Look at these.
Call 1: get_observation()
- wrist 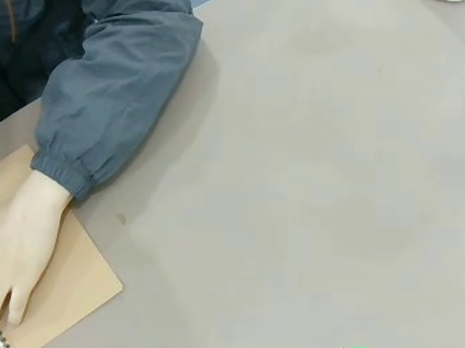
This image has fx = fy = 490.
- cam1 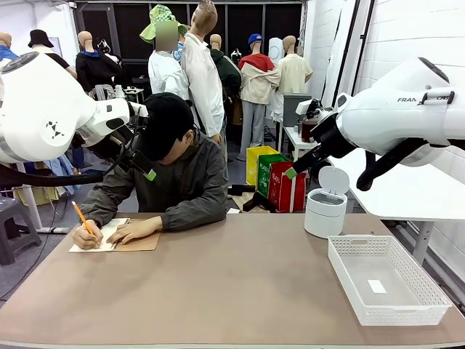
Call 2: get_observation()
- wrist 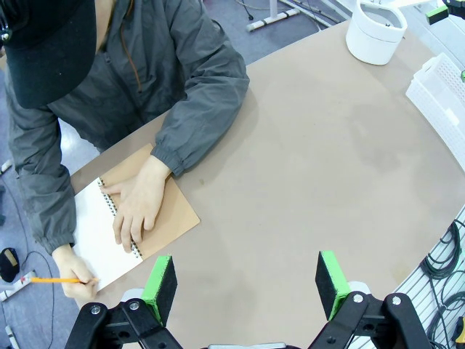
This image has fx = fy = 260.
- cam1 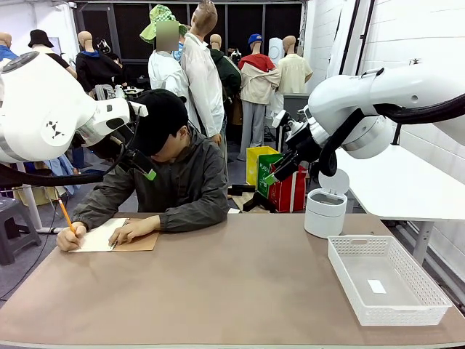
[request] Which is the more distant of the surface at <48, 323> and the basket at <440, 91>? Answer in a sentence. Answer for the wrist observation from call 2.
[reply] The surface at <48, 323> is further away.
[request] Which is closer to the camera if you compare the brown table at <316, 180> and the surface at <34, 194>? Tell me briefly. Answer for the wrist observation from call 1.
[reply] the surface at <34, 194>
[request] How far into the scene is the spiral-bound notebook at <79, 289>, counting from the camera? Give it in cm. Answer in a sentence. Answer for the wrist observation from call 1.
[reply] The camera is 46.9cm from the spiral-bound notebook at <79, 289>.
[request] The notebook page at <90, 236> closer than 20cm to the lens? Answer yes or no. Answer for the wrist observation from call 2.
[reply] No.
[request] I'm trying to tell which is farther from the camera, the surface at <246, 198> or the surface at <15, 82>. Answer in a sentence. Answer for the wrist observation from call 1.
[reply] The surface at <15, 82> is farther.
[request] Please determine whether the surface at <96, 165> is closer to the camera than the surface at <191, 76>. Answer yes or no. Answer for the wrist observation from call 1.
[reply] Yes.
